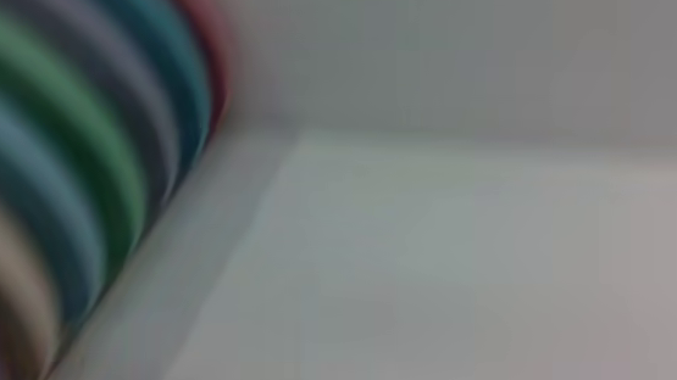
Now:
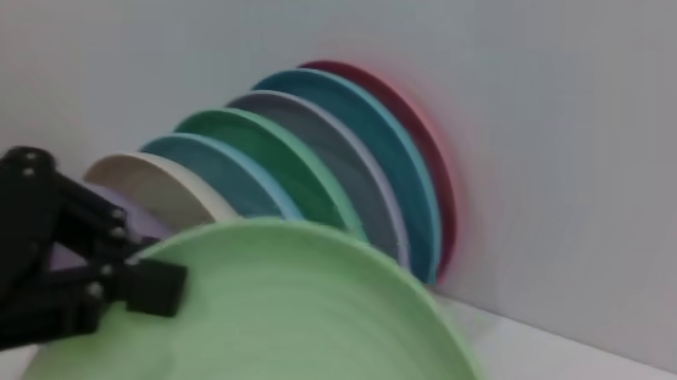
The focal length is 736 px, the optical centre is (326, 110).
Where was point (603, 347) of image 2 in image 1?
[405, 153]
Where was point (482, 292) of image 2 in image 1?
[273, 129]
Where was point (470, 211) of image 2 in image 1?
[236, 45]
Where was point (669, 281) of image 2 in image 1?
[454, 70]
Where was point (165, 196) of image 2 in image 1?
out of view
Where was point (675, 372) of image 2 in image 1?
[478, 159]
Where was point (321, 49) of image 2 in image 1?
out of view
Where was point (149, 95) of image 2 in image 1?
out of view
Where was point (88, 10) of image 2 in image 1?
out of view
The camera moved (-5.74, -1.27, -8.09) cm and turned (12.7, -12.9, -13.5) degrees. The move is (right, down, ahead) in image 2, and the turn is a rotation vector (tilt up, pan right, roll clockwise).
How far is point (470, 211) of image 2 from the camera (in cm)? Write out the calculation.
Match in image 1: (236, 45)
Lens distortion: small
With the camera's turn undone = (236, 45) rotated by (-12.7, 12.9, 13.5) degrees = (400, 208)
Shift in x = 400 - 470 = -70 px
Pixels from centre = 400 - 326 = 74 px
Depth = (focal length · move right - pixels from centre · move ahead) / shift = (736 · (-5.74) - 74 · (-8.09)) / (-70) = (-4224.64 - (-598.66)) / (-70) = -3625.98 / (-70) = 51.8 cm
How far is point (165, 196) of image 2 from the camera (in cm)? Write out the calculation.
Match in image 1: out of view, so can't triangulate
Estimated depth ≈ 40.0 cm
